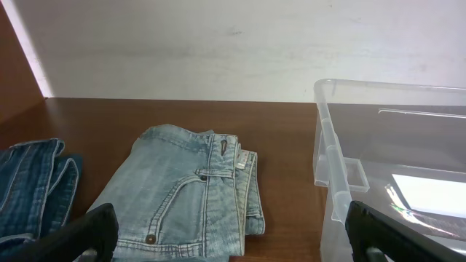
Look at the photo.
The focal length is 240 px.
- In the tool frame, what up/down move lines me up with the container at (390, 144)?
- down by 0.114 m
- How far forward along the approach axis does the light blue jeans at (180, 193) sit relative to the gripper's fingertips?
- 0.162 m
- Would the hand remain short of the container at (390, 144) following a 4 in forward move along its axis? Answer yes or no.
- yes
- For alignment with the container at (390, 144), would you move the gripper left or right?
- right
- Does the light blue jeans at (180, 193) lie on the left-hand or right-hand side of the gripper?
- left
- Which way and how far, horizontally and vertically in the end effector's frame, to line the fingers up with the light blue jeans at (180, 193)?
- left by 0.067 m, then down by 0.128 m
